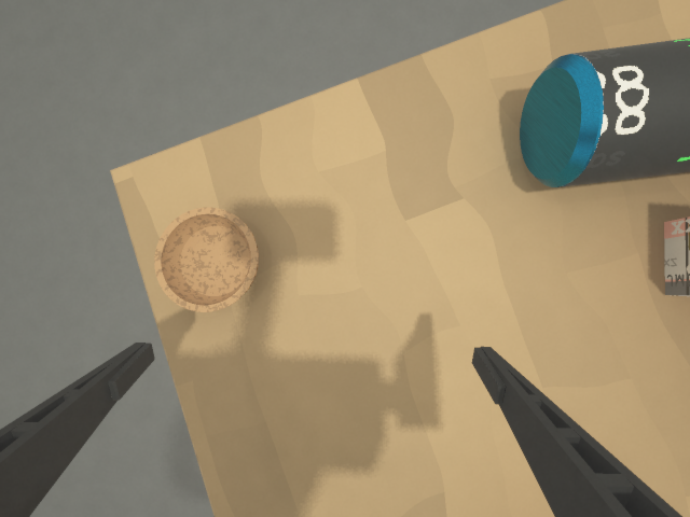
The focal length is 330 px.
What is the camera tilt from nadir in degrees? 6°.
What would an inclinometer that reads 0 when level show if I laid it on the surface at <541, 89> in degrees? 90°.
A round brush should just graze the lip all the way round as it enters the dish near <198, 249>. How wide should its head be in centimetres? 4.4cm.
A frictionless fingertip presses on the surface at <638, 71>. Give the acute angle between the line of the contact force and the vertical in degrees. 11°.
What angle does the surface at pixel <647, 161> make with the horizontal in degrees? 64°.
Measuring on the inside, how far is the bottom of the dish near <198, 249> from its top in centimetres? 1.0cm.
